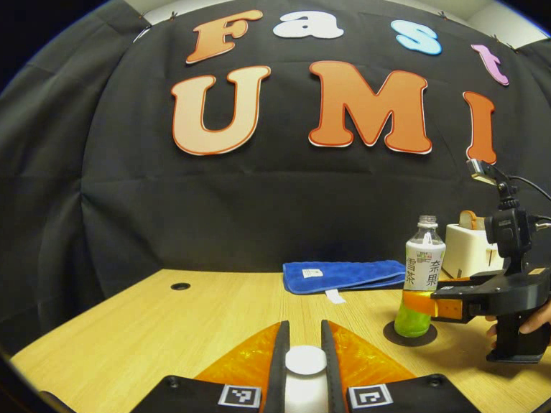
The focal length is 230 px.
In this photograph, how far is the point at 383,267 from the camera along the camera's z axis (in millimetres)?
544

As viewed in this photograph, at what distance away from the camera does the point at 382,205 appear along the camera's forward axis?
0.591 meters

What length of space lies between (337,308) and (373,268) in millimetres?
186

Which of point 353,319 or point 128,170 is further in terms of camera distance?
point 128,170

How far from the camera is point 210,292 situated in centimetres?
54.7

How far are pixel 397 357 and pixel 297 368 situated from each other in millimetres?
273

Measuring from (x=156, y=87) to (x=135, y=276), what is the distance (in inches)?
29.54

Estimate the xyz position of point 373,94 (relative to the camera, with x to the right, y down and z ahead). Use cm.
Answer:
(26.5, -37.4, 54.5)

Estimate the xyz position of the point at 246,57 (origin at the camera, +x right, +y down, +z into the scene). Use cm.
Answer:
(-11.2, -55.9, 60.7)

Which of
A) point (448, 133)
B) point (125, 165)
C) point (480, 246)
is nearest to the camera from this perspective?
point (480, 246)

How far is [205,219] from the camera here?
2.256 ft

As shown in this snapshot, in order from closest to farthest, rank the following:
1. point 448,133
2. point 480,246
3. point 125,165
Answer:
point 480,246 < point 448,133 < point 125,165

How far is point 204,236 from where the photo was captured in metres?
0.696

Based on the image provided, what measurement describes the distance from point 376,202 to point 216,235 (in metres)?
0.485

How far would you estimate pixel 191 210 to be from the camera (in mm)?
689

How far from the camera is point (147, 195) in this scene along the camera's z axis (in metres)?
0.670

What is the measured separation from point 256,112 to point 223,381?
682 millimetres

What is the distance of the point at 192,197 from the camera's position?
0.683 metres

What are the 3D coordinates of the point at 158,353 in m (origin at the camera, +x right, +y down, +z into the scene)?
(-0.199, 0.256, 0.260)

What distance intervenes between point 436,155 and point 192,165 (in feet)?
2.384

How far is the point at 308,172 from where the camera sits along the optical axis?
621 mm

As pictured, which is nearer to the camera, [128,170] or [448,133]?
[448,133]
